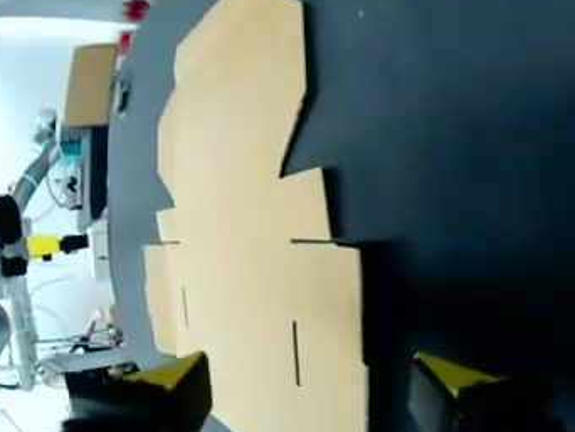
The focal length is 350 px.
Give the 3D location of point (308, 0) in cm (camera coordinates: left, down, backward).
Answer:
(-1.1, -13.3, -18.9)

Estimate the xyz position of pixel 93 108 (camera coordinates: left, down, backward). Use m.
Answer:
(0.771, -0.426, -1.196)

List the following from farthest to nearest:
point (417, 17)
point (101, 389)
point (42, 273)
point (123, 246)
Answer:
point (42, 273), point (123, 246), point (417, 17), point (101, 389)

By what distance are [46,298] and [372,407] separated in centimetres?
333.6

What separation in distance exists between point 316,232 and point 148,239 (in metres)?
0.36

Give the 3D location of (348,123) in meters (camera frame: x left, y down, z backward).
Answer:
(-0.030, -0.046, -0.168)

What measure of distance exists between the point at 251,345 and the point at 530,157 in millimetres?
221

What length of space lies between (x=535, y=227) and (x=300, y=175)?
0.414ft

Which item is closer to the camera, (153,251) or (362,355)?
(362,355)

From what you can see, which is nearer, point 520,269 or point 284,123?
point 520,269

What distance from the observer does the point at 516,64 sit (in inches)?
3.90

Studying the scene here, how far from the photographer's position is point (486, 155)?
11.3cm

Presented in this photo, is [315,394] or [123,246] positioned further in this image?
[123,246]

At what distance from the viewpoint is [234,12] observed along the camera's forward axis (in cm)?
26.2

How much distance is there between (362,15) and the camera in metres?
0.16

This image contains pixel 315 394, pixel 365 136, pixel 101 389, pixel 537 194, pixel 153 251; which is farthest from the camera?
pixel 153 251

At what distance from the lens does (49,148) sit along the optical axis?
1.28m

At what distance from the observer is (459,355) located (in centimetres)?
12.2

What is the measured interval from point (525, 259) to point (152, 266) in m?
0.39

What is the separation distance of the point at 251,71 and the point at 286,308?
0.539 feet

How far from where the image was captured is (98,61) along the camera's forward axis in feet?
3.88

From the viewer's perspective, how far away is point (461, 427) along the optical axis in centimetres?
6.5

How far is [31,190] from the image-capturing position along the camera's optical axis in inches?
47.03
